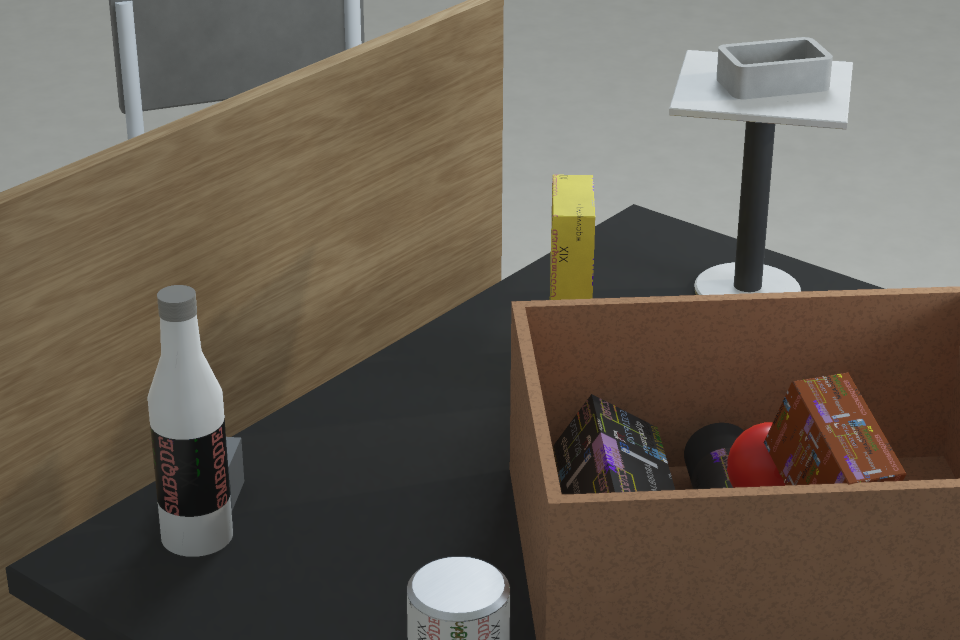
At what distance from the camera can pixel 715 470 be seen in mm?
1585

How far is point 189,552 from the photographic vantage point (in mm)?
1575

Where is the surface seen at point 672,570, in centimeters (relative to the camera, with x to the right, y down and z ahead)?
(14.0, 18.2, 138.4)

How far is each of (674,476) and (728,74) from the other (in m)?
0.417

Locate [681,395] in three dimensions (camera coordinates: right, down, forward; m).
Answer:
(0.175, 0.066, 1.654)

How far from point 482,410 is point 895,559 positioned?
497 mm

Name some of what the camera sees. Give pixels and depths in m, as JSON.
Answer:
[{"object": "bottle", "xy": [188, 434], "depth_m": 1.519}]

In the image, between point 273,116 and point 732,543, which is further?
point 273,116

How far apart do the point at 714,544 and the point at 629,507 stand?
7.3 cm

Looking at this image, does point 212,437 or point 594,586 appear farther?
point 212,437

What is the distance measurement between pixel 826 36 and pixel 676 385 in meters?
3.752

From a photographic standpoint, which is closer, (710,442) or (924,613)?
(924,613)

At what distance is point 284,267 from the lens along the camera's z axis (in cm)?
203.5

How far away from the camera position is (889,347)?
1.646 meters

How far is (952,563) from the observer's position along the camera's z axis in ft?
4.591

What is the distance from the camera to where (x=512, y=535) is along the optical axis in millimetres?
1604

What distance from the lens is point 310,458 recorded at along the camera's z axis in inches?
67.18

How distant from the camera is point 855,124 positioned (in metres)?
4.692
